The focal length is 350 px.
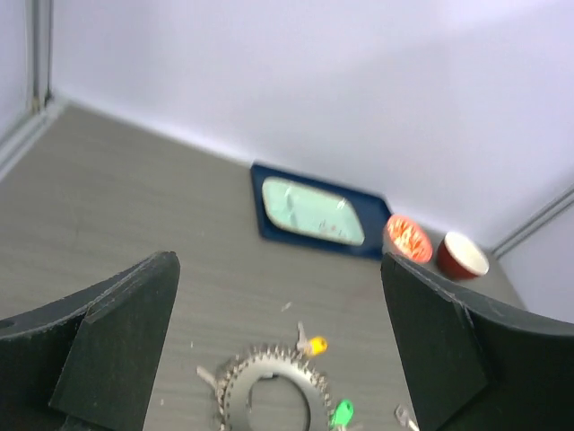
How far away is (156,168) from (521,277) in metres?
0.95

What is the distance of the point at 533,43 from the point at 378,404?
685 mm

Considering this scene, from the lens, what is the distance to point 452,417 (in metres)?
0.09

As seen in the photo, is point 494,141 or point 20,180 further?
point 494,141

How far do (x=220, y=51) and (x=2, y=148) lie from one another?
1.217 ft

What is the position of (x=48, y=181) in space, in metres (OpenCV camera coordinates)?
(-0.339, -0.050, 0.495)

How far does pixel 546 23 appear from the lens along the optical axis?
622 mm

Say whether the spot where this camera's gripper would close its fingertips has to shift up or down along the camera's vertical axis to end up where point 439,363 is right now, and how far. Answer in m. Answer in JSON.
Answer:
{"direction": "down", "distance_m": 0.022}

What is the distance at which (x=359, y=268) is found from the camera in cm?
67.7

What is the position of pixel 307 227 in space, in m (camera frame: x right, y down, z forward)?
(0.037, 0.019, 0.669)

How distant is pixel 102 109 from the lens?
66.2 cm

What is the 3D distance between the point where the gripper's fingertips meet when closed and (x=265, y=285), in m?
0.41

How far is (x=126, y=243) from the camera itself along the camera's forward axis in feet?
1.59

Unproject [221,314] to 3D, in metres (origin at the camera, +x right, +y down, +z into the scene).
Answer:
(-0.091, 0.132, 0.478)

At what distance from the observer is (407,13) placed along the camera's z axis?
0.60 metres

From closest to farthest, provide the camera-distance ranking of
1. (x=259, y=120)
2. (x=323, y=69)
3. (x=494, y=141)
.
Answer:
1. (x=323, y=69)
2. (x=259, y=120)
3. (x=494, y=141)

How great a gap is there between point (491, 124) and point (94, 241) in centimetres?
78.8

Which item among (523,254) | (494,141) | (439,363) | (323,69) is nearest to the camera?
(439,363)

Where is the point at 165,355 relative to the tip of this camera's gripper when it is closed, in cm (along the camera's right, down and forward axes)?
(-13.9, 14.2, 25.9)

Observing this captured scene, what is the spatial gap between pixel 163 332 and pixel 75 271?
1.198ft

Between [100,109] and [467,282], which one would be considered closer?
[100,109]

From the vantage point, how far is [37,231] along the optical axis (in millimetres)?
439

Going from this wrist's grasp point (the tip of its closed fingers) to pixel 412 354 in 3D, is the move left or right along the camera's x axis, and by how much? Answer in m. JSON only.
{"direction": "right", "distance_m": 0.045}

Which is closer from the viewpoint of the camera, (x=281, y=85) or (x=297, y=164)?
(x=281, y=85)

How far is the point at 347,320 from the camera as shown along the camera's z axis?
1.888 ft

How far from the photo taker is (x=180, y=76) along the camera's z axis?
64.9cm

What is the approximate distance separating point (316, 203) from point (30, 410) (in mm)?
681
